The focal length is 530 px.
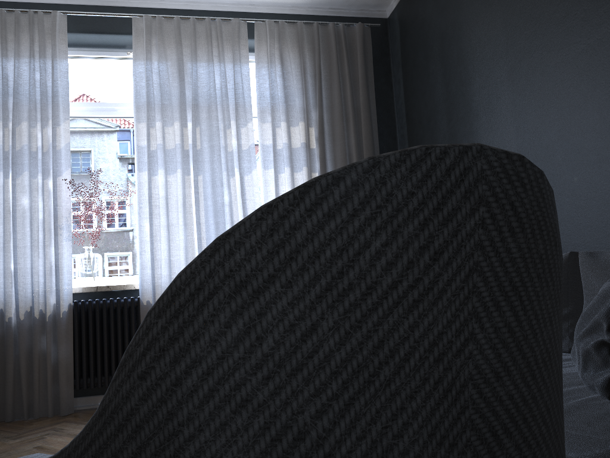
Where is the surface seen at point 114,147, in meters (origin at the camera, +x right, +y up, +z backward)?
(-1.48, 0.70, -4.10)

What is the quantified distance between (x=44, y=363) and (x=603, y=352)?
3.32m

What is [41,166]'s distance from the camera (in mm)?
3569

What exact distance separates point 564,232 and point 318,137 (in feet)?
6.66

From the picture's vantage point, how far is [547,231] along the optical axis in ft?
1.44

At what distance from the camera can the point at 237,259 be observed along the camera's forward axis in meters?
0.36

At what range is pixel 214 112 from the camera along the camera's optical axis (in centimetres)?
384

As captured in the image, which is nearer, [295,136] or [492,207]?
[492,207]

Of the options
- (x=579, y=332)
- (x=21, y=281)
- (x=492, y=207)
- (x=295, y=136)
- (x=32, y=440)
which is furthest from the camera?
(x=295, y=136)

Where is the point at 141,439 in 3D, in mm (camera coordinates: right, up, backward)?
(-116, -144, -375)

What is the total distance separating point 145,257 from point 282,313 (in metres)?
3.49

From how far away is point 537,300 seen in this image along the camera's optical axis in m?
0.44

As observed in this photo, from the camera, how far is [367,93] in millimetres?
4119

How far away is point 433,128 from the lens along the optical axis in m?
3.72

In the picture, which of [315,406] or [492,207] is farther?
[492,207]

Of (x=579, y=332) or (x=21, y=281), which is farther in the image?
(x=21, y=281)

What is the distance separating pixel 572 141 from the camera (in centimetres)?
238

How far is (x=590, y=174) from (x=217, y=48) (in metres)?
2.76

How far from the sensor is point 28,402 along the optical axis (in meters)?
3.42

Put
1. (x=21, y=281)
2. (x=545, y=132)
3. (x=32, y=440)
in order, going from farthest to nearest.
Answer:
(x=21, y=281)
(x=32, y=440)
(x=545, y=132)

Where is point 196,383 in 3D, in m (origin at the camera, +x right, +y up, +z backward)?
(-0.07, -0.10, -0.36)

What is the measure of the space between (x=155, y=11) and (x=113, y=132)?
3.23ft

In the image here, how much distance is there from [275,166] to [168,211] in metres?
0.84
